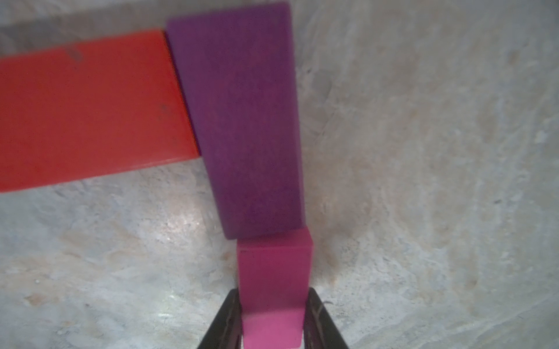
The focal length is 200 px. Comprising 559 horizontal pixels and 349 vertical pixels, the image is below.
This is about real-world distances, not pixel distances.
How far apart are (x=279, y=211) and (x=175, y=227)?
0.157ft

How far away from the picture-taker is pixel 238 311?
0.266 feet

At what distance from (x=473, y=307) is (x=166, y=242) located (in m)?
0.180

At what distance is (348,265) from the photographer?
9.9 cm

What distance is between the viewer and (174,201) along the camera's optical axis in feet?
0.259

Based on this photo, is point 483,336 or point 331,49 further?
point 483,336

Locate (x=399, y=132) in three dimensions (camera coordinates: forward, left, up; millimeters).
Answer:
(74, -48, 18)

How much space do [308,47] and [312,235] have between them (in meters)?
0.069

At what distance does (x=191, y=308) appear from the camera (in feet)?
0.343

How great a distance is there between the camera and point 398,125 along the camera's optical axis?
73 millimetres

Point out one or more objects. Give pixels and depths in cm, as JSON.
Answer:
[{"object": "magenta block", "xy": [274, 265], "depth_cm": 7.3}]

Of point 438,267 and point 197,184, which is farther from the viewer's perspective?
point 438,267

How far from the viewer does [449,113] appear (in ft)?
0.238

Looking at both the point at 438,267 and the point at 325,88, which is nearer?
the point at 325,88

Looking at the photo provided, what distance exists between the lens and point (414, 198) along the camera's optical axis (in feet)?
0.282

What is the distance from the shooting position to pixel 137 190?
76 mm

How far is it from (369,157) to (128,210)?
3.89 inches

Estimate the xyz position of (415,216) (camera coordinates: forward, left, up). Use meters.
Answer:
(0.090, -0.066, -0.014)
